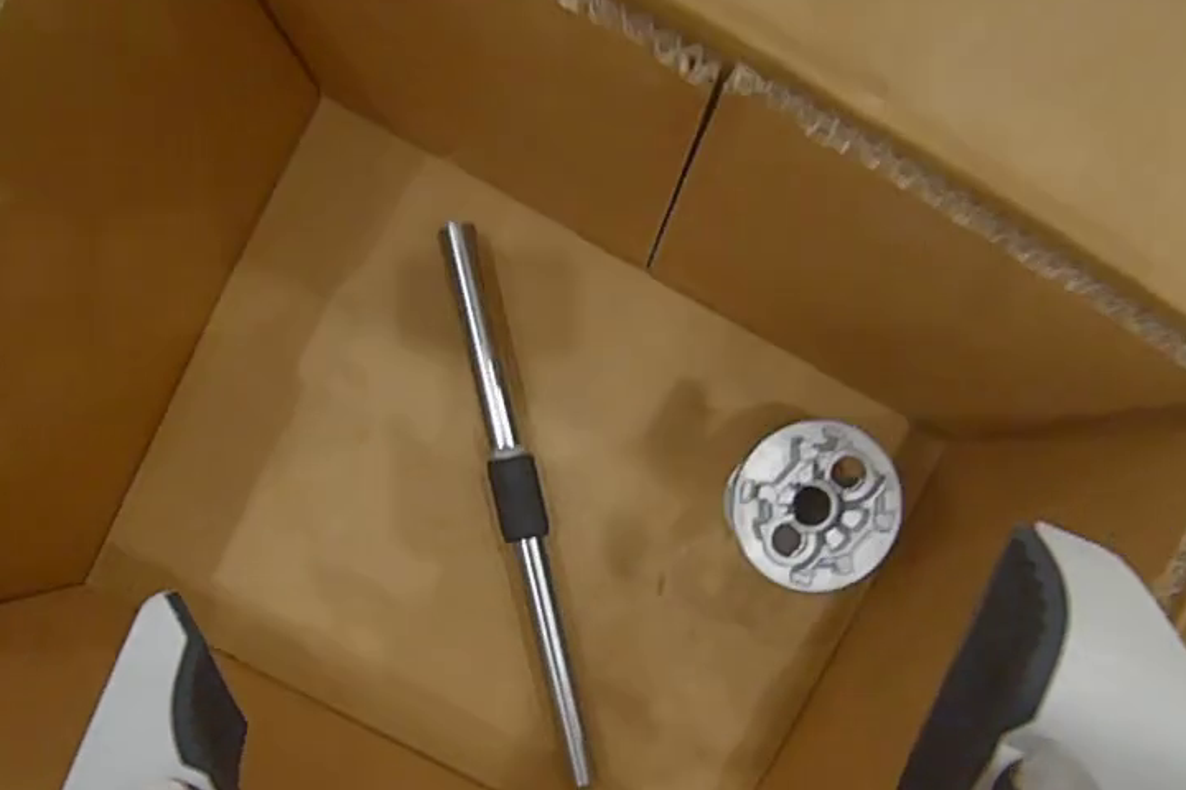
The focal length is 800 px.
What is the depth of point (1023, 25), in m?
0.14
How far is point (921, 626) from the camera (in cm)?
27.0
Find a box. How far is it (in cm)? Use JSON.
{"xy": [997, 53], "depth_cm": 14.8}
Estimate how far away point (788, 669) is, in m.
0.32
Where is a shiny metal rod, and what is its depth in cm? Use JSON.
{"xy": [514, 483], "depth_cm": 30.3}
